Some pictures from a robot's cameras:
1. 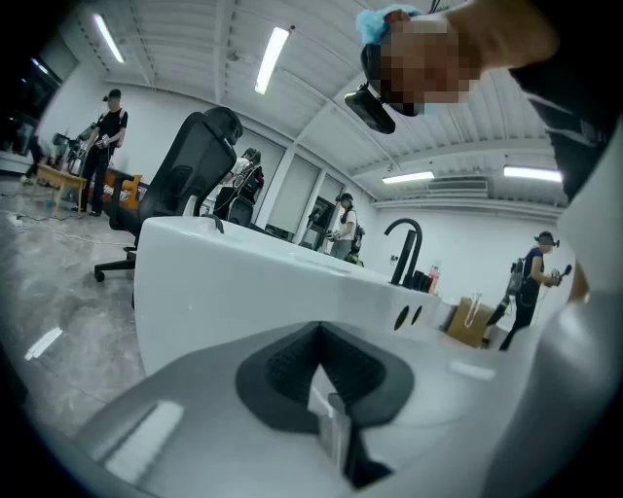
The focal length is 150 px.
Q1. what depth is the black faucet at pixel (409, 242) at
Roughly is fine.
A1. 0.4 m

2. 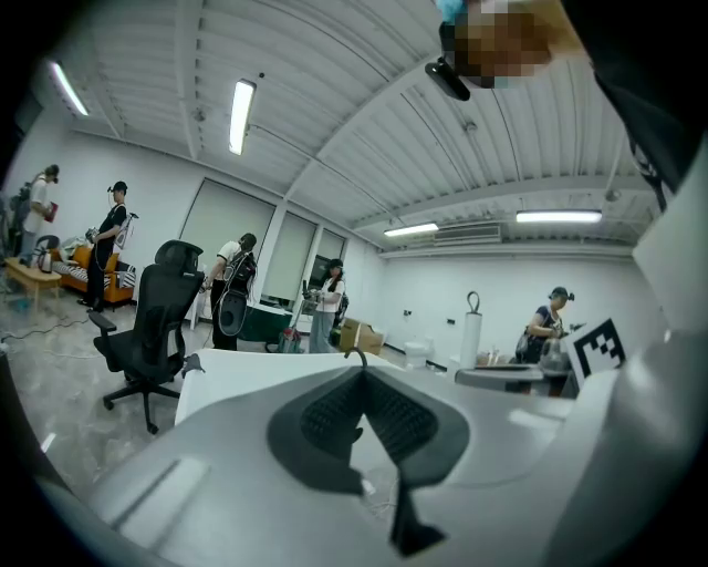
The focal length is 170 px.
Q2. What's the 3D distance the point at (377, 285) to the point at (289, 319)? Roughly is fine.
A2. 2.8 m

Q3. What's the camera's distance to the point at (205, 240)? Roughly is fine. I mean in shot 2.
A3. 2.3 m

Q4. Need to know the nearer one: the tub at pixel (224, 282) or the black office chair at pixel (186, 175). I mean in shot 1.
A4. The tub

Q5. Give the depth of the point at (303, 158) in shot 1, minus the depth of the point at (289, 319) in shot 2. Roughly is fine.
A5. 0.4 m

